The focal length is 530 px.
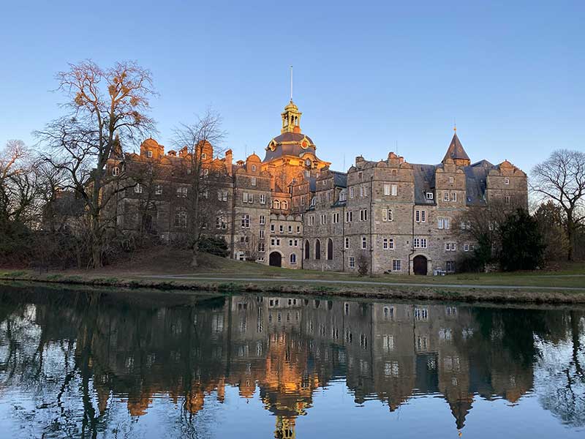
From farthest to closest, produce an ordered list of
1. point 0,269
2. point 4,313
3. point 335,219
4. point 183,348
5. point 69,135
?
point 335,219 > point 0,269 > point 69,135 > point 4,313 > point 183,348

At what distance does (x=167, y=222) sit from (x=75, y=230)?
42.3ft

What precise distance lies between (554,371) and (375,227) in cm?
3914

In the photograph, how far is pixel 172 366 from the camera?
40.7 feet

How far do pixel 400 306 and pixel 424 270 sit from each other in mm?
28518

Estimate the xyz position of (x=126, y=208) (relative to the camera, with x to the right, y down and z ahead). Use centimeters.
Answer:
(-1480, -94, 4747)

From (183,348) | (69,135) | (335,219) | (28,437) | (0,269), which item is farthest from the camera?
(335,219)

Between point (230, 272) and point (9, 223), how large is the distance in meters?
20.3

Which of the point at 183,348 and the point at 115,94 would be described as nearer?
the point at 183,348

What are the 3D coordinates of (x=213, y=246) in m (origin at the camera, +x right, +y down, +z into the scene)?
(-7.26, 2.47, 49.28)

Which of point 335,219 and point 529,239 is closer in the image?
point 529,239

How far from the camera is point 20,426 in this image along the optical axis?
813 centimetres

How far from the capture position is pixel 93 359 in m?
13.0

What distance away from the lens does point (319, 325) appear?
19.2 metres

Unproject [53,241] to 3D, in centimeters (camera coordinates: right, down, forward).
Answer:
(-1863, 168, 4150)

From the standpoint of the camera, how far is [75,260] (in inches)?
1684

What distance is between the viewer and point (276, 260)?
63438 millimetres

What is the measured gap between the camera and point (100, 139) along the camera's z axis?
38.2 meters

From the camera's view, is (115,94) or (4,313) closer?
(4,313)

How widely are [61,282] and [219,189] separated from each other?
17.4 m

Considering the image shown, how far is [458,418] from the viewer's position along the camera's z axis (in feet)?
30.5

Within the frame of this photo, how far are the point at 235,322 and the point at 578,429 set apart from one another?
1269cm

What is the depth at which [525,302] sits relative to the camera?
27.1m
